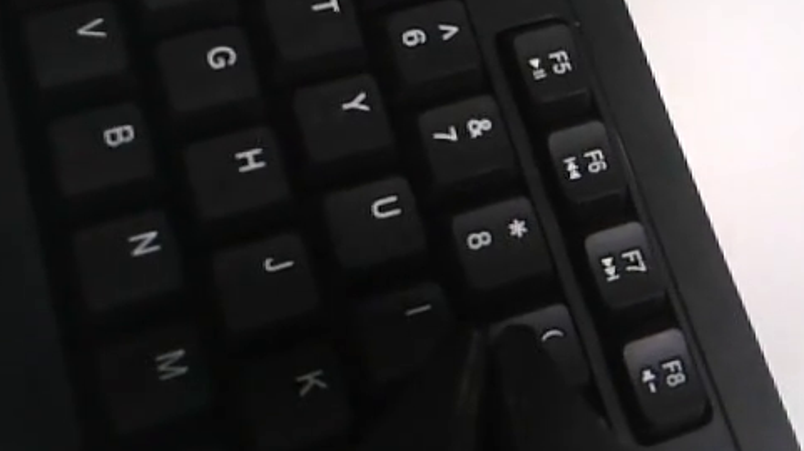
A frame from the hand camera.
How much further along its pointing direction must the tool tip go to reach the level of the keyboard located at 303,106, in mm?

34

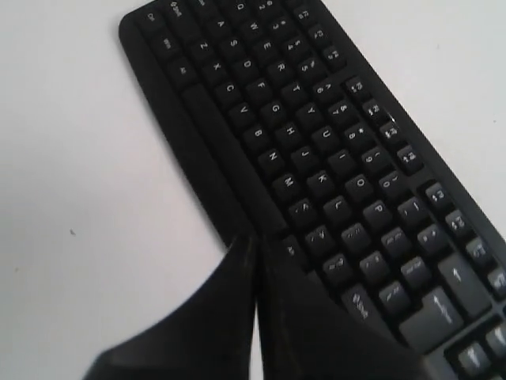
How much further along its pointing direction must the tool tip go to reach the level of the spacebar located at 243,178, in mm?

127

